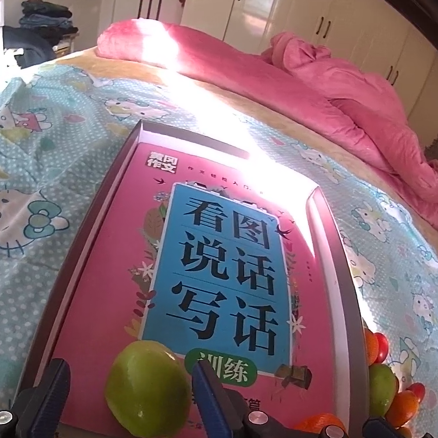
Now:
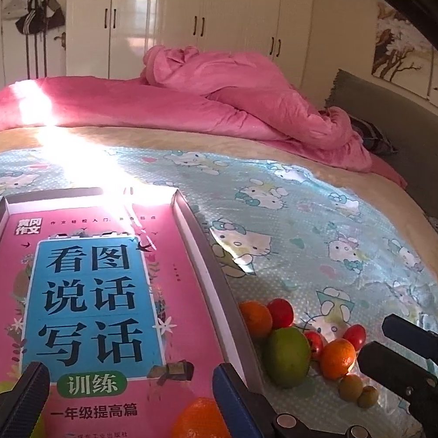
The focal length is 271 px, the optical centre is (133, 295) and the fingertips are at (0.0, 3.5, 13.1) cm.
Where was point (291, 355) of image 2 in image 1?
[382, 393]
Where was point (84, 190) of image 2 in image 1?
[225, 146]
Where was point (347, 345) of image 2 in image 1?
[415, 400]
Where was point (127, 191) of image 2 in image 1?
[268, 165]
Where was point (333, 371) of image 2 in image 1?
[398, 419]
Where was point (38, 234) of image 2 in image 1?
[174, 174]
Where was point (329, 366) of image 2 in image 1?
[396, 413]
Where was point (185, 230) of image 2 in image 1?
[319, 230]
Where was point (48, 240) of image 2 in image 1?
[186, 185]
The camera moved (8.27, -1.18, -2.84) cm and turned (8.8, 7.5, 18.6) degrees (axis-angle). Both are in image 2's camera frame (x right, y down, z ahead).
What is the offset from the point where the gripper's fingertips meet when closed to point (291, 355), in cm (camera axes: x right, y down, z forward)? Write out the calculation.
Match in image 1: (382, 393)
Lens distortion: too large to triangulate
Depth by eye ≈ 19.1 cm
Right of the camera ≈ 12.9 cm
Down from the camera ≈ 5.0 cm
Offset = (right, down, depth) - fingertips = (12.9, 5.0, 19.1) - (0.0, 3.5, 13.1) = (12.9, 1.5, 6.0) cm
Between the fingers? no
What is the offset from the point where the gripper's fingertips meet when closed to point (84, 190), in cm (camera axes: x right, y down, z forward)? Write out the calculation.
Match in image 1: (225, 146)
Lens distortion: too large to triangulate
Depth by eye ≈ 31.4 cm
Right of the camera ≈ -6.1 cm
Down from the camera ≈ -13.0 cm
Offset = (right, down, depth) - fingertips = (-6.1, -13.0, 31.4) - (0.0, 3.5, 13.1) = (-6.1, -16.5, 18.3) cm
Between the fingers? no
